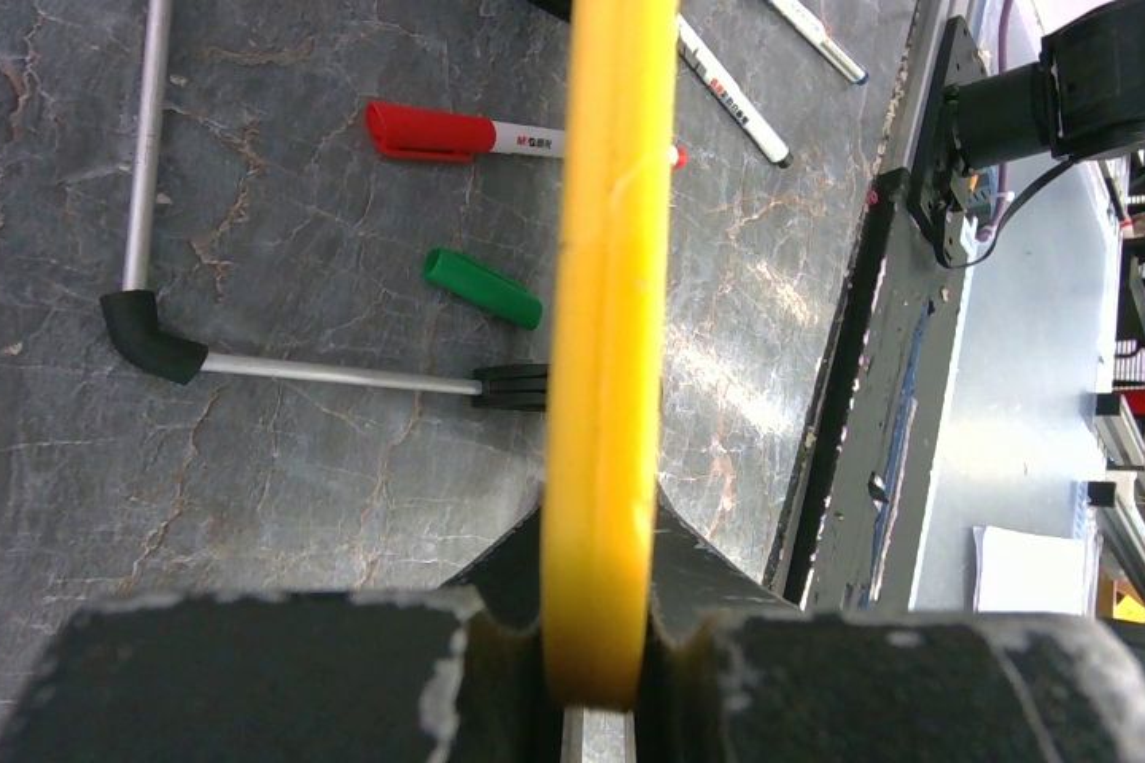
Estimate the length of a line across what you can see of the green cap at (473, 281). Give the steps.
Actual span ≈ 4.4 cm
Edges: (426, 257), (541, 316)
Span in the image = √((541 − 426)² + (316 − 257)²) = 129 px
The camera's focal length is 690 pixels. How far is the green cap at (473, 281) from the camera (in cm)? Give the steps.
Distance = focal length × actual span ÷ span in the image = 690 × 4.4 ÷ 129 = 23.5 cm
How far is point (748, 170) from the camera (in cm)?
34.4
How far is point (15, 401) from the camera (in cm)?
14.9
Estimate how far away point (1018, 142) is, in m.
0.477
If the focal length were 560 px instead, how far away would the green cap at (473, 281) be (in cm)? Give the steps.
Distance = focal length × actual span ÷ span in the image = 560 × 4.4 ÷ 129 = 19.1 cm
